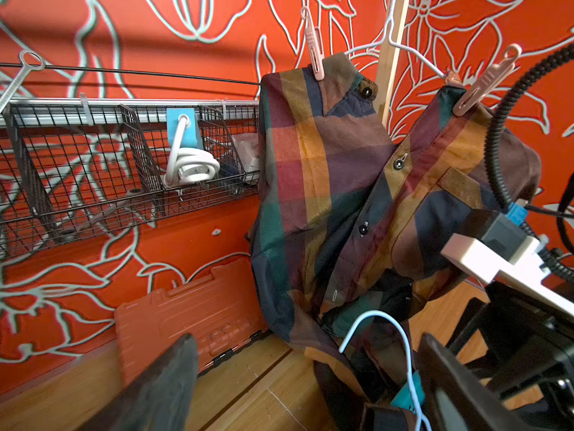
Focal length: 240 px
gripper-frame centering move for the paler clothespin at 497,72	right 7 in, up 4 in
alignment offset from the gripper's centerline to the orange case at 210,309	left 8 in, down 11 in
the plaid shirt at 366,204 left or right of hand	right
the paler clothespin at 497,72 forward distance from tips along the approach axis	7 in
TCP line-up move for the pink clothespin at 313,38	right 0 in, up 5 in
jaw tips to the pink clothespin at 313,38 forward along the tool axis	12 in
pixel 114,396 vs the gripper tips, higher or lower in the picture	lower
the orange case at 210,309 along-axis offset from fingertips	11 in
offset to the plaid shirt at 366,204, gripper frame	right 3 in, down 2 in, forward 9 in
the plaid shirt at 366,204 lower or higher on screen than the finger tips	higher
